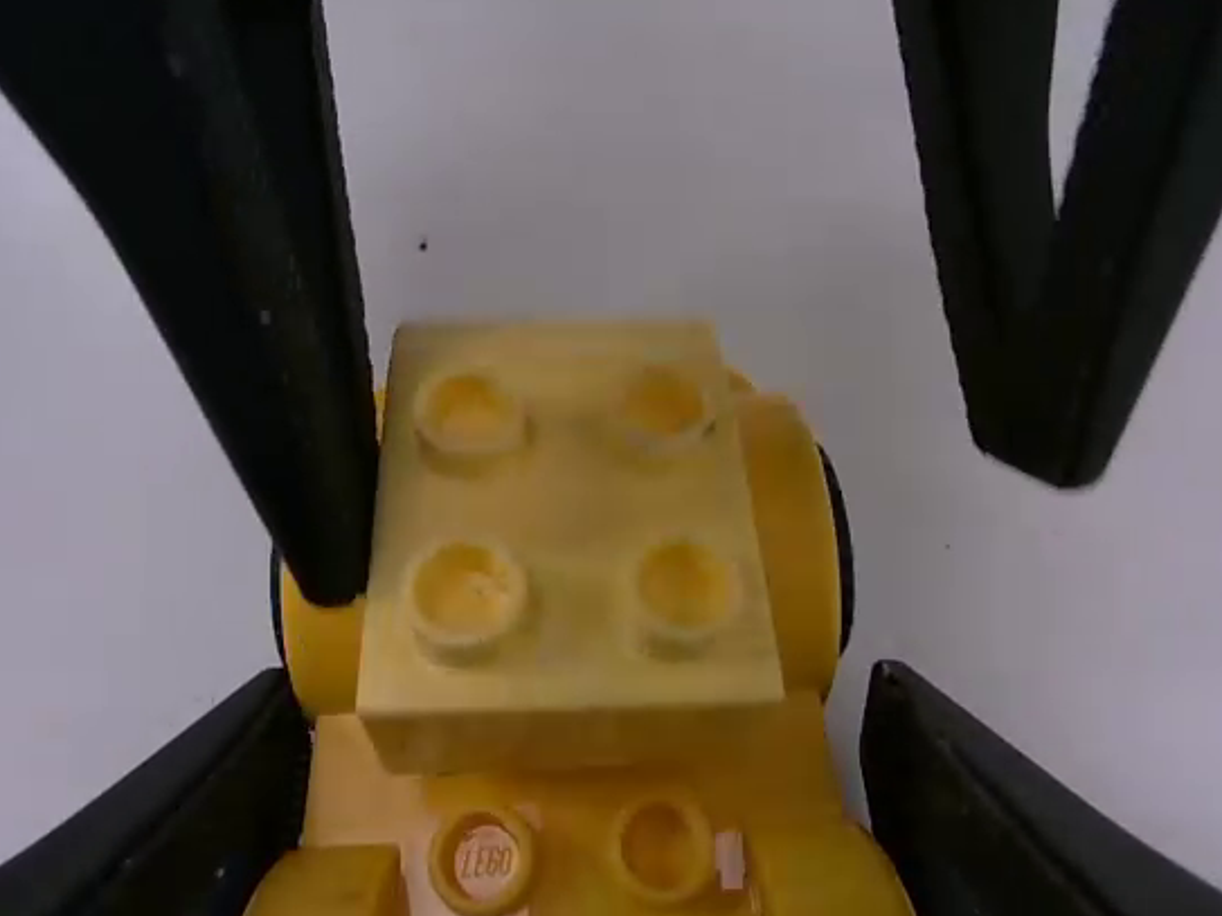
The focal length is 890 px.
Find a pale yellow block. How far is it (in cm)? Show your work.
Pixel: (574, 448)
Edges: (566, 326), (571, 767)
Apparent size = sqrt((571 - 566)^2 + (767 - 326)^2) = 441 px
True size: about 4.1 cm
Depth = focal length * true size / apparent size = 890 * 4.1 / 441 = 8.3 cm
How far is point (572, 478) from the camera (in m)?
0.078
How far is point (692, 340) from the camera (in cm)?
8.7
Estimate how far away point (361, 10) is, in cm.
19.7
